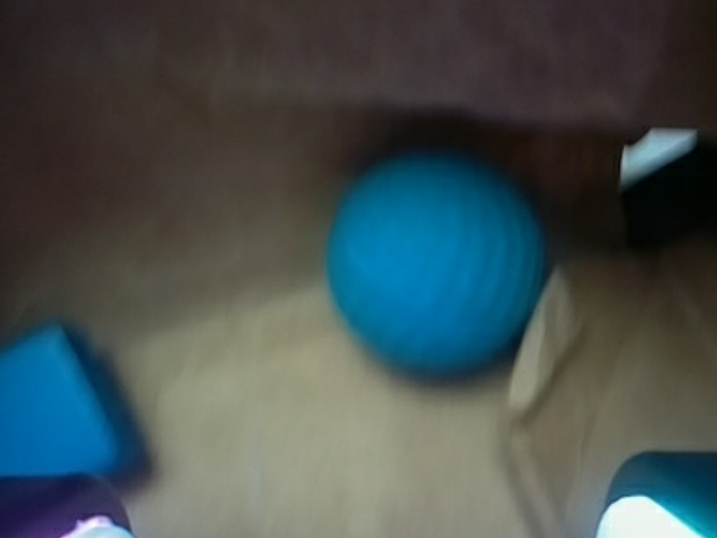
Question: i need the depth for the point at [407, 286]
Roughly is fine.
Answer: 4 in

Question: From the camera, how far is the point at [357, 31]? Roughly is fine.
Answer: 3 in

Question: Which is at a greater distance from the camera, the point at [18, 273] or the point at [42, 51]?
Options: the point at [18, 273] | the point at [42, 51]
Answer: the point at [18, 273]

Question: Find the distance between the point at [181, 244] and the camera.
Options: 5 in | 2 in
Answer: 5 in

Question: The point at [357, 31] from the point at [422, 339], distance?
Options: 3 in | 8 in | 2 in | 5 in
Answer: 2 in

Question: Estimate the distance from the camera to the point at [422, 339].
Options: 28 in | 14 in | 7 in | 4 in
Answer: 4 in

